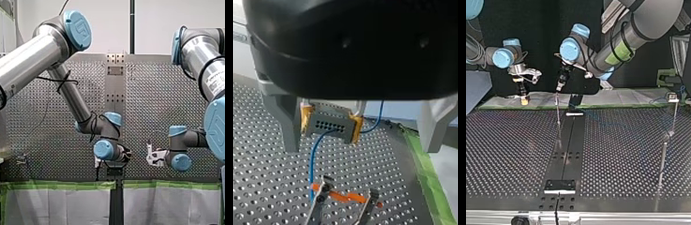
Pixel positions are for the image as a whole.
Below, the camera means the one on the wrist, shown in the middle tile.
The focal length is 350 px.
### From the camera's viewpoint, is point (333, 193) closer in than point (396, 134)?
Yes

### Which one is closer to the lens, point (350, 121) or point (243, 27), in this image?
Closer: point (350, 121)

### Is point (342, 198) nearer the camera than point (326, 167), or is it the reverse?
Point (342, 198) is nearer the lens.

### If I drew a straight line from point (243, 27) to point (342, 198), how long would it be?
Looks like 115.1 centimetres.

